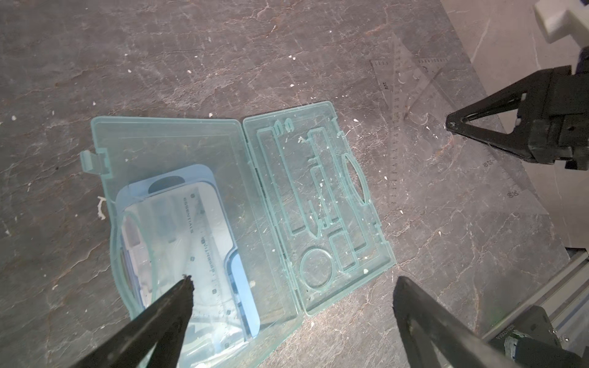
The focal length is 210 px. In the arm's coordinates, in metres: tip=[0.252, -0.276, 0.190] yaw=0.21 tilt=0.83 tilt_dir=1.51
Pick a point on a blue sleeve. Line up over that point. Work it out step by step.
Blue sleeve: at (242, 286)
Going straight down, the gripper lands at: (254, 265)
Gap right in the image ≈ -0.013 m
Gap up in the image ≈ -0.020 m
Image right, in the arm's axes = (cos(yaw), sin(yaw)) = (cos(0.21), sin(0.21)) = (0.978, 0.208)
Image up, in the arm's axes = (-sin(yaw), cos(yaw)) = (-0.208, 0.978)
Move = gap right × image right + gap up × image up = -0.013 × (0.978, 0.208) + (-0.020) × (-0.208, 0.978) = (-0.009, -0.022) m
Target = tip + move = (0.252, -0.276) + (-0.009, -0.022) = (0.243, -0.298) m
Distance to move = √((-0.009)² + (-0.022)²) = 0.024 m
Lined up before the move (within 0.02 m)? 0.024 ≥ 0.02, so no
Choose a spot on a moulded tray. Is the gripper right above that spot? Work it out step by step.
Moulded tray: at (318, 191)
Going straight down, the gripper lands at: (254, 265)
Gap right in the image ≈ 0.089 m
Gap up in the image ≈ 0.093 m
Image right, in the arm's axes = (cos(yaw), sin(yaw)) = (cos(0.21), sin(0.21)) = (0.978, 0.208)
Image up, in the arm's axes = (-sin(yaw), cos(yaw)) = (-0.208, 0.978)
Move = gap right × image right + gap up × image up = 0.089 × (0.978, 0.208) + 0.093 × (-0.208, 0.978) = (0.068, 0.109) m
Target = tip + move = (0.252, -0.276) + (0.068, 0.109) = (0.320, -0.167) m
Distance to move = √(0.068² + 0.109²) = 0.128 m
Lined up (within 0.02 m)? 0.128 ≥ 0.02, so no
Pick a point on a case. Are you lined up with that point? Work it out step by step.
Case: at (166, 143)
Going straight down, the gripper lands at: (254, 265)
Gap right in the image ≈ -0.120 m
Gap up in the image ≈ 0.139 m
Image right, in the arm's axes = (cos(yaw), sin(yaw)) = (cos(0.21), sin(0.21)) = (0.978, 0.208)
Image up, in the arm's axes = (-sin(yaw), cos(yaw)) = (-0.208, 0.978)
Move = gap right × image right + gap up × image up = -0.120 × (0.978, 0.208) + 0.139 × (-0.208, 0.978) = (-0.146, 0.111) m
Target = tip + move = (0.252, -0.276) + (-0.146, 0.111) = (0.106, -0.165) m
Distance to move = √((-0.146)² + 0.111²) = 0.183 m
Lined up (within 0.02 m)? 0.183 ≥ 0.02, so no
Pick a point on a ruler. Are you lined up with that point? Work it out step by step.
Ruler: at (411, 95)
Going straight down, the gripper lands at: (254, 265)
Gap right in the image ≈ 0.292 m
Gap up in the image ≈ 0.291 m
Image right, in the arm's axes = (cos(yaw), sin(yaw)) = (cos(0.21), sin(0.21)) = (0.978, 0.208)
Image up, in the arm's axes = (-sin(yaw), cos(yaw)) = (-0.208, 0.978)
Move = gap right × image right + gap up × image up = 0.292 × (0.978, 0.208) + 0.291 × (-0.208, 0.978) = (0.225, 0.345) m
Target = tip + move = (0.252, -0.276) + (0.225, 0.345) = (0.477, 0.069) m
Distance to move = √(0.225² + 0.345²) = 0.412 m
Lined up (within 0.02 m)? 0.412 ≥ 0.02, so no
